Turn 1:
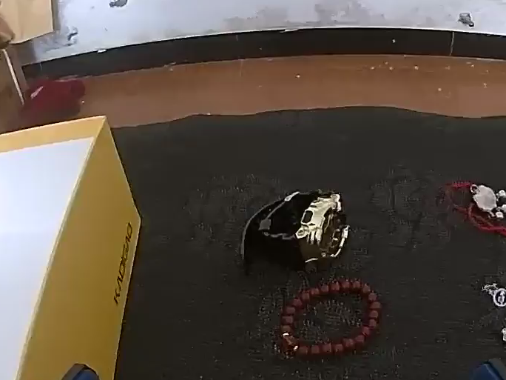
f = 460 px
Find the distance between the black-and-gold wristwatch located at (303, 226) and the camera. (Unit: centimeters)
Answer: Approx. 31.9 centimeters
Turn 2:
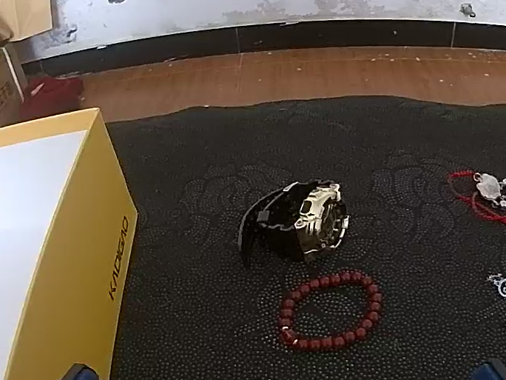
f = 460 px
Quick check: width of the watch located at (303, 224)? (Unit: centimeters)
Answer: Approx. 8.3 centimeters
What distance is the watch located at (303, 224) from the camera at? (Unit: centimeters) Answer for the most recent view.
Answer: Approx. 30.5 centimeters
